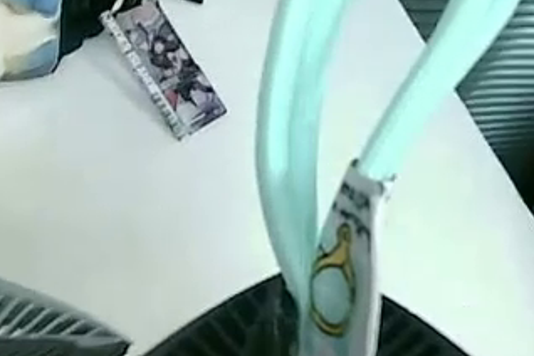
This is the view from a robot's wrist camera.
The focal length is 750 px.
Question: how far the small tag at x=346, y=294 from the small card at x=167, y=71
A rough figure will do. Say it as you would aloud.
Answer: four hundred thirty-five millimetres

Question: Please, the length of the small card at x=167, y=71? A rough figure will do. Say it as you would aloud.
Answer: ninety-six millimetres

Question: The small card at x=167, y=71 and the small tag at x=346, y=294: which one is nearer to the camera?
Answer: the small tag

